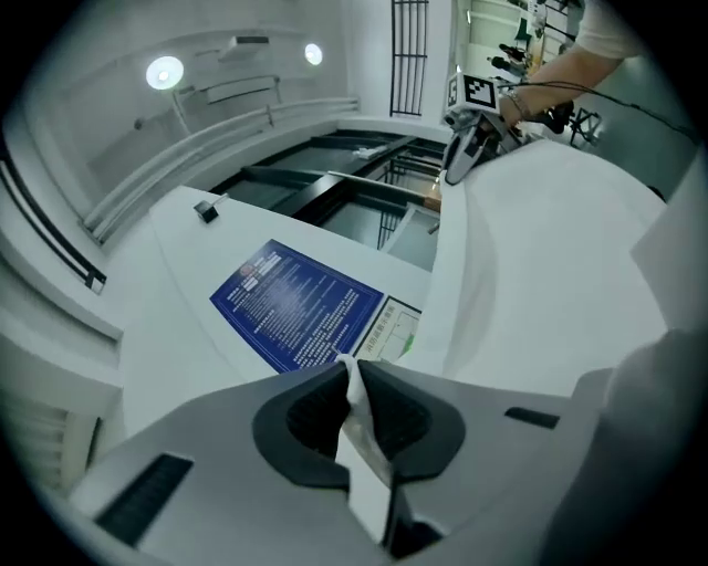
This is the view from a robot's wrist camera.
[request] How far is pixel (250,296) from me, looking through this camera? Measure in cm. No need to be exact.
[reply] It's roughly 45 centimetres from the lens.
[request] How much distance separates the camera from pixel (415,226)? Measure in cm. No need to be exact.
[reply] Around 116 centimetres.
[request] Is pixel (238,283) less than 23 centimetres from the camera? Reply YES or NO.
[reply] NO
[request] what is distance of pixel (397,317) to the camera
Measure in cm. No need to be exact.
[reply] It's about 40 centimetres away.
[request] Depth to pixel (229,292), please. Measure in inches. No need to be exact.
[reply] Maybe 18 inches.
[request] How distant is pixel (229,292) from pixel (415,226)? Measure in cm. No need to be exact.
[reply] Around 119 centimetres, point to point.
